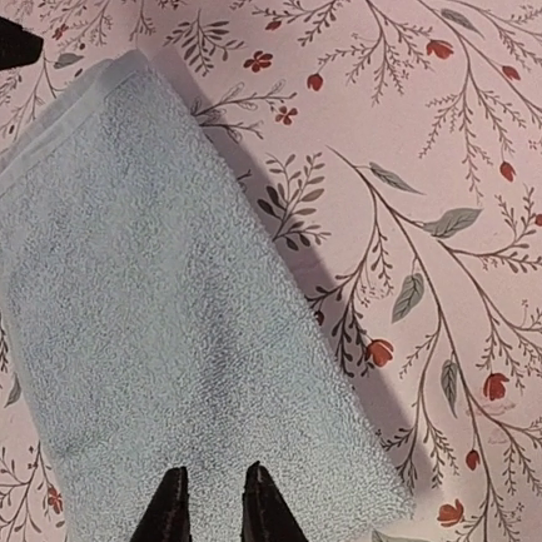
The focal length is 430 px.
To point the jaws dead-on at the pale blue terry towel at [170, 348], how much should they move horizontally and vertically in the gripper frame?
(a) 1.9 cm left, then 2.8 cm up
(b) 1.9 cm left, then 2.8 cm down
b

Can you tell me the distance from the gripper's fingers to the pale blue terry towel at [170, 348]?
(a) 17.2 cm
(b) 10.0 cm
b

